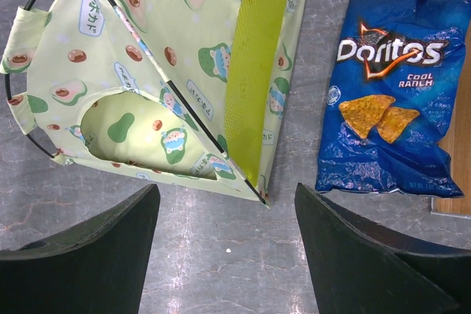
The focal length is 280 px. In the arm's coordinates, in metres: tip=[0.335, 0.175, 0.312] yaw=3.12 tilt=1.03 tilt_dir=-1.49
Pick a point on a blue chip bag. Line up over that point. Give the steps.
Blue chip bag: pixel (392, 98)
Where the gripper would land: (256, 193)
Gap right in the picture ≈ 0.174 m
Gap up in the picture ≈ 0.118 m
Picture right, in the arm's axes = (cos(yaw), sin(yaw)) = (cos(3.12), sin(3.12)) = (-1.000, 0.022)
Picture up, in the arm's axes = (-sin(yaw), cos(yaw)) = (-0.022, -1.000)
Move = gap right * picture right + gap up * picture up = 0.174 * (-1.000, 0.022) + 0.118 * (-0.022, -1.000) = (-0.177, -0.114) m
Target = tip + move = (0.335, 0.175) + (-0.177, -0.114) = (0.158, 0.061) m
Distance to move = sqrt((-0.177)^2 + (-0.114)^2) = 0.211 m
Lined up to begin with (within 0.02 m)? 0.211 >= 0.02, so no
